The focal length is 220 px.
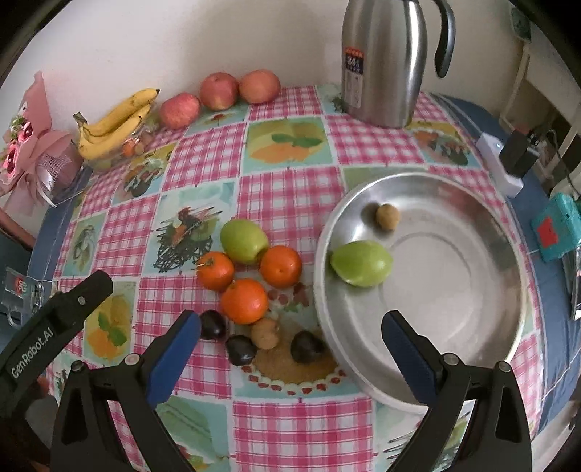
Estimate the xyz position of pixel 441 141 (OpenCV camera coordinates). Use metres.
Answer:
(0.241, -0.172, 0.262)

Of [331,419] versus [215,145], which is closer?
[331,419]

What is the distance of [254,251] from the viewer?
0.626 ft

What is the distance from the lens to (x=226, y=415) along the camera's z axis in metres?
0.158

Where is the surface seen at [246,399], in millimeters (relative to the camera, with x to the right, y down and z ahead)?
(-38, 134, 164)

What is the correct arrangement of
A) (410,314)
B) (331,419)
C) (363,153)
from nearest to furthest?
1. (331,419)
2. (410,314)
3. (363,153)

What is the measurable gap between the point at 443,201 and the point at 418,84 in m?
0.189

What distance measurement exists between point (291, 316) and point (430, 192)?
200 millimetres

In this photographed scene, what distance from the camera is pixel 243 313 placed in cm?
17.0

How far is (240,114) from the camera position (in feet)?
1.101

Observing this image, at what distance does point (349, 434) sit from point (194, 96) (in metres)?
0.536

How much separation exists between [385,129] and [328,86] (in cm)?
17.6

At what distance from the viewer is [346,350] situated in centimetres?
15.1

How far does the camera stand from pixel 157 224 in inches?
10.06

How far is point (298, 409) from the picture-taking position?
157 mm

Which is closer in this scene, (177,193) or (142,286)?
(142,286)

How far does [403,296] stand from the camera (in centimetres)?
18.6

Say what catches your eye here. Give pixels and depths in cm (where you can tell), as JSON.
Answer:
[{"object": "green fruit", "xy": [361, 263], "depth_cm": 16.8}, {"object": "small brown fruit", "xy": [387, 217], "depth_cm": 20.0}, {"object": "power strip", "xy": [501, 167]}, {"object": "pink bouquet", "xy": [33, 153]}, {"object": "round steel plate", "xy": [483, 349]}, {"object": "steel thermos jug", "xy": [381, 62]}]
